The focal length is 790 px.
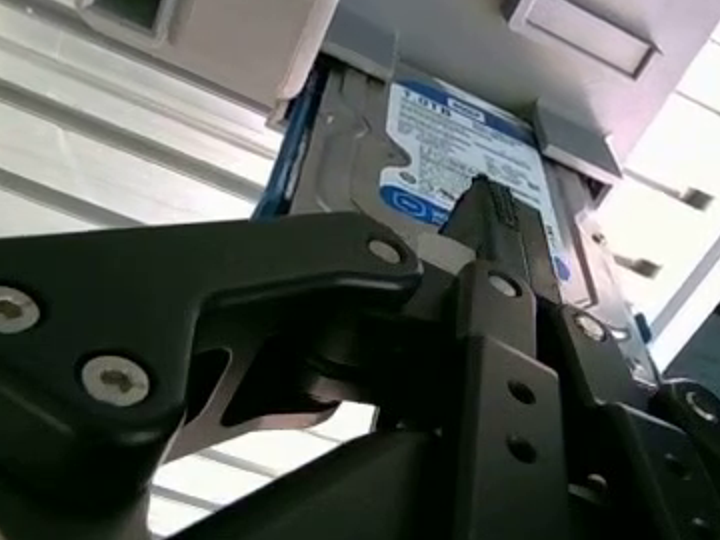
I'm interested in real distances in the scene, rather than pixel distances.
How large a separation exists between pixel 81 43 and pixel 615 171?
20.9 cm

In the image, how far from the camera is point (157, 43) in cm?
26.6

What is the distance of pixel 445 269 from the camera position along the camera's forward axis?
127 mm

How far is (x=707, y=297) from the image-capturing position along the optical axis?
0.360 metres

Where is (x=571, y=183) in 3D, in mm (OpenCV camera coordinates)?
(74, -31, 273)

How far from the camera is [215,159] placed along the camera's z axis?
0.338 m

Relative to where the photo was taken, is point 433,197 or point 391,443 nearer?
point 391,443

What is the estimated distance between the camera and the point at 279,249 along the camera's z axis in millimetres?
103

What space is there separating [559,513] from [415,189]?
149 mm

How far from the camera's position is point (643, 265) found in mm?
355

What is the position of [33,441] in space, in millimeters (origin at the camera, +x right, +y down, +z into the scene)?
(-28, 15, 72)

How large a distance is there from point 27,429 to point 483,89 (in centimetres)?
26.0

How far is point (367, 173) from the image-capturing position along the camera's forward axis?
21.3 centimetres

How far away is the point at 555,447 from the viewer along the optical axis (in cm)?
8.6

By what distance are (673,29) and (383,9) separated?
0.356 ft

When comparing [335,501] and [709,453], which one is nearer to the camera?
[335,501]

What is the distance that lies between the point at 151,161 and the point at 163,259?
0.260 meters

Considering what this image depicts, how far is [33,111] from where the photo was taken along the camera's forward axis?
0.331 meters

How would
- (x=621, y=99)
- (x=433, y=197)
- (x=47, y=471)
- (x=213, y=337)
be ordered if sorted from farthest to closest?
1. (x=621, y=99)
2. (x=433, y=197)
3. (x=213, y=337)
4. (x=47, y=471)

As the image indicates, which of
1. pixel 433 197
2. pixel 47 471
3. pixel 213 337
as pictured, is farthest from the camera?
pixel 433 197

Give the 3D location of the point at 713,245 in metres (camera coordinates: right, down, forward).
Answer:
(0.161, -0.011, 0.347)

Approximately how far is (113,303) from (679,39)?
0.268 metres
